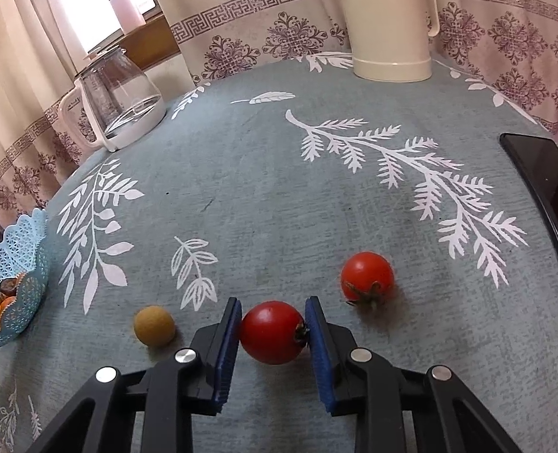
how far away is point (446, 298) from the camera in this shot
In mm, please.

118

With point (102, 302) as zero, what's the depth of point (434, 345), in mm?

-80

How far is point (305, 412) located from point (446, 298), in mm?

91

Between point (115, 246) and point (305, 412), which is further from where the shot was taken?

point (115, 246)

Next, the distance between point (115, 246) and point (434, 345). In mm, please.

271

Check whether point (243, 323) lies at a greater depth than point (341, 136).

no

